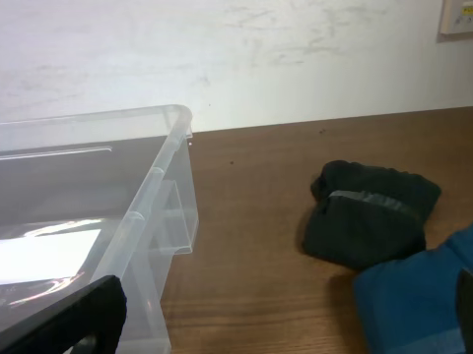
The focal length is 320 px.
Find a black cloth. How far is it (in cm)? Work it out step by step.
Position in the image: (365, 225)
Opposite edges: (314, 209), (422, 227)
Span in pixels = sqrt((422 - 314)**2 + (227 - 209)**2) = 109 px
Real span ~ 10.8 cm
Distance from the camera = focal length * real span / span in pixels = 320 * 10.8 / 109 = 31.7 cm
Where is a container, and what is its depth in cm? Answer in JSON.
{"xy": [80, 210], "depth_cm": 39.6}
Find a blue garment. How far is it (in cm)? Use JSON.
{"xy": [404, 289], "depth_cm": 22.0}
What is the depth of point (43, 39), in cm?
52.0
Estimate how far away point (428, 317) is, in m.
0.21
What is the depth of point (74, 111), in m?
0.59
